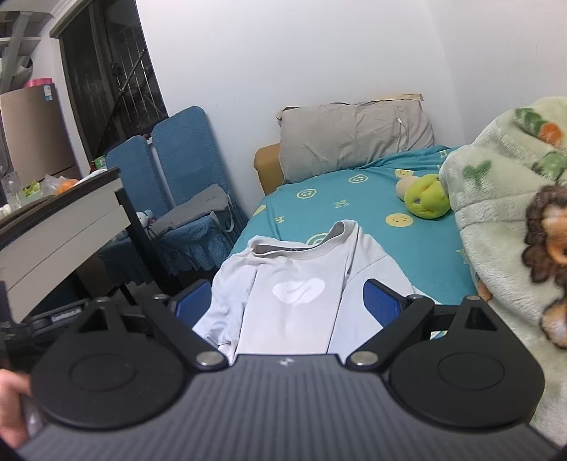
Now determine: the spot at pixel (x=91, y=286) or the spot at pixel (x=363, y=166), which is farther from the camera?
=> the spot at pixel (x=91, y=286)
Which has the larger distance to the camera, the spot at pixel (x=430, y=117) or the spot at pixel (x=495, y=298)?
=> the spot at pixel (x=430, y=117)
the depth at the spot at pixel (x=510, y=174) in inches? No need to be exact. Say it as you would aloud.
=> eight inches
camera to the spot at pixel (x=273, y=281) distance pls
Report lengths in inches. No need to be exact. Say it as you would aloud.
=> twenty inches
